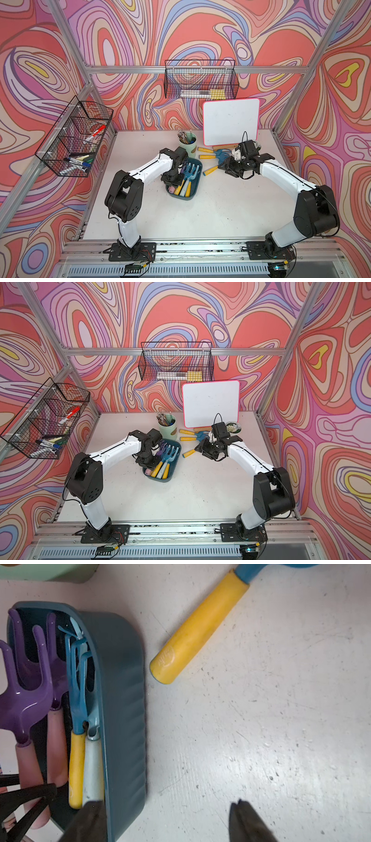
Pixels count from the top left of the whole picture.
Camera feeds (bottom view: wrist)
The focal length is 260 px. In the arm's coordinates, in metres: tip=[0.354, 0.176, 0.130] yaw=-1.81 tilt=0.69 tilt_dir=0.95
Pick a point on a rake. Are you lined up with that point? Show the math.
Rake: at (9, 700)
Spot straight below the gripper: (273, 715)
Gap right in the picture ≈ -0.257 m
Gap up in the picture ≈ -0.023 m, ignoring height (the point only appears above the landing spot because of the viewpoint)
Picture right, in the arm's axes = (cos(yaw), sin(yaw)) = (cos(-1.81), sin(-1.81)) = (-0.237, -0.972)
Picture up, in the arm's axes = (-sin(yaw), cos(yaw)) = (0.972, -0.237)
Move = gap right × picture right + gap up × picture up = -0.257 × (-0.237, -0.972) + (-0.023) × (0.972, -0.237) = (0.039, 0.255) m
Target = tip + move = (0.354, 0.176) + (0.039, 0.255) = (0.393, 0.431) m
Length of the move = √(0.039² + 0.255²) = 0.258 m
Lined up (within 0.02 m)? 0.258 ≥ 0.02, so no
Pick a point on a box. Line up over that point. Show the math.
Box: at (125, 720)
Spot straight below the gripper: (273, 715)
Gap right in the picture ≈ -0.118 m
Gap up in the picture ≈ -0.022 m
Picture right, in the arm's axes = (cos(yaw), sin(yaw)) = (cos(-1.81), sin(-1.81)) = (-0.237, -0.972)
Picture up, in the arm's axes = (-sin(yaw), cos(yaw)) = (0.972, -0.237)
Move = gap right × picture right + gap up × picture up = -0.118 × (-0.237, -0.972) + (-0.022) × (0.972, -0.237) = (0.007, 0.120) m
Target = tip + move = (0.354, 0.176) + (0.007, 0.120) = (0.361, 0.296) m
Length of the move = √(0.007² + 0.120²) = 0.120 m
Already lined up (within 0.02 m)? 0.120 ≥ 0.02, so no
